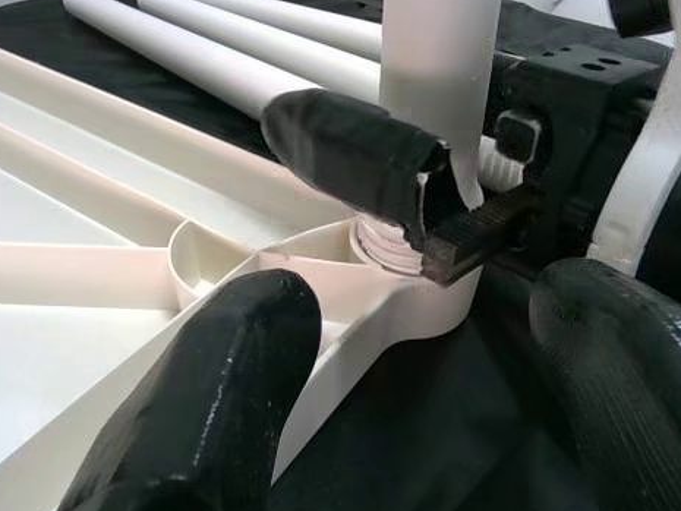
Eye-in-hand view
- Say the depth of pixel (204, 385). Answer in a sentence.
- The estimated depth of pixel (204, 385) from the camera is 6.5 centimetres.
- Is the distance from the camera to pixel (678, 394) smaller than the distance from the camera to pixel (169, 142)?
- yes
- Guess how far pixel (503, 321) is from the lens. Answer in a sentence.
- The distance from the camera to pixel (503, 321) comes out to 22.7 centimetres.
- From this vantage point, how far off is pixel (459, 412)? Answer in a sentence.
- Pixel (459, 412) has a depth from the camera of 20.1 centimetres.
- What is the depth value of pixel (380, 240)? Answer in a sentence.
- Judging by eye, pixel (380, 240) is 18.5 centimetres from the camera.
